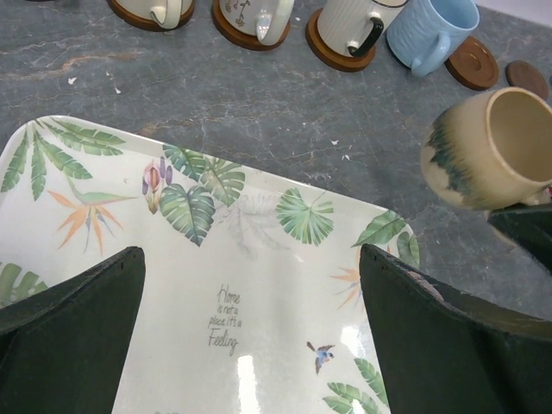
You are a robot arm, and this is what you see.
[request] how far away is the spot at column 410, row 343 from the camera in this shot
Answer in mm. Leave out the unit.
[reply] 104
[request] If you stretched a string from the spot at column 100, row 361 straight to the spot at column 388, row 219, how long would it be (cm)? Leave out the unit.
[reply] 40.1
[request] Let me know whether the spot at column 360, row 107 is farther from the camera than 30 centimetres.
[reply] Yes
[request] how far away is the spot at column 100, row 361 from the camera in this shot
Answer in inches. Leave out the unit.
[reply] 4.1
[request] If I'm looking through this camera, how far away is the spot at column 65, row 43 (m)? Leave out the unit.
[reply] 0.400
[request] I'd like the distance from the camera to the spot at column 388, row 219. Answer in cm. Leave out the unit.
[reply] 45.8
